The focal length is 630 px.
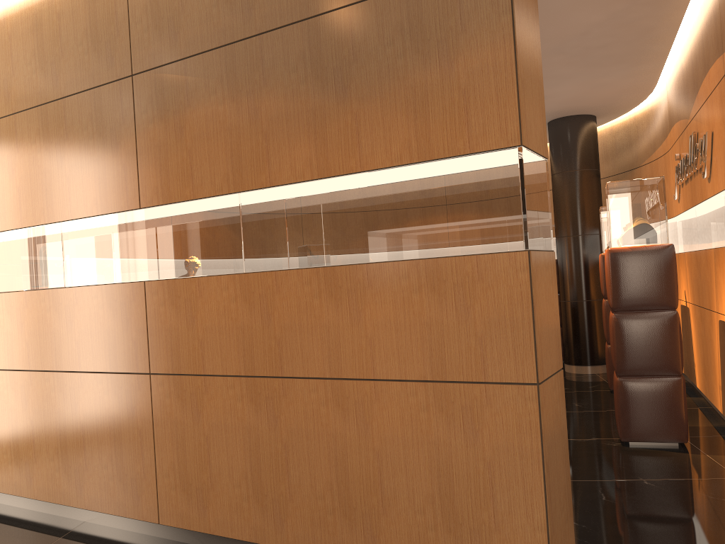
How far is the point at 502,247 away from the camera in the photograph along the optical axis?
8.10ft

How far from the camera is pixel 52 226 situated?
3.90 m

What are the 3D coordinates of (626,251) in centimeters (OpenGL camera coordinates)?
(197, 16, -470)

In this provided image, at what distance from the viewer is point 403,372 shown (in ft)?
8.83

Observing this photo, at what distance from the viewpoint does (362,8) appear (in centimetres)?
276

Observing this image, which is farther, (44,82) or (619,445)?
(619,445)

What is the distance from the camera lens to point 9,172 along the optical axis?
411cm

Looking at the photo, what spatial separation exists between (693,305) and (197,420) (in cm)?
499

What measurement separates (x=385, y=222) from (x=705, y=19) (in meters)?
3.58

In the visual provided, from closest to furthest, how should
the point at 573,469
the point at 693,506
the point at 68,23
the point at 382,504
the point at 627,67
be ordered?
the point at 382,504, the point at 693,506, the point at 68,23, the point at 573,469, the point at 627,67

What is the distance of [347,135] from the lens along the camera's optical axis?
281 cm

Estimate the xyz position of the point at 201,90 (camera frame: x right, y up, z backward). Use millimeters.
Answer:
(-832, 939, -3245)

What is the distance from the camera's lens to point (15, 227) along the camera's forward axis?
161 inches

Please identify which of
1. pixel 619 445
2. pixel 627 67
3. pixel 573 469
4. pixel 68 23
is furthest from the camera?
pixel 627 67

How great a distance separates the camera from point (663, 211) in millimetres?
4648

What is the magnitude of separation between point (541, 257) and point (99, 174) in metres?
2.57

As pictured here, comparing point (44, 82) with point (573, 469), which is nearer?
point (44, 82)

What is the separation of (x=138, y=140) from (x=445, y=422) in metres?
2.27

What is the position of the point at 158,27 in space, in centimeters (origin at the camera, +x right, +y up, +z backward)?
(-110, 132, -339)

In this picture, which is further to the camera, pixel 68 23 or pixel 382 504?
pixel 68 23

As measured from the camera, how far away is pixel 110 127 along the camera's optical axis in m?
3.60

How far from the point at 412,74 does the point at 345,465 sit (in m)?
1.74

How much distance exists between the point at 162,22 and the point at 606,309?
5.25 m
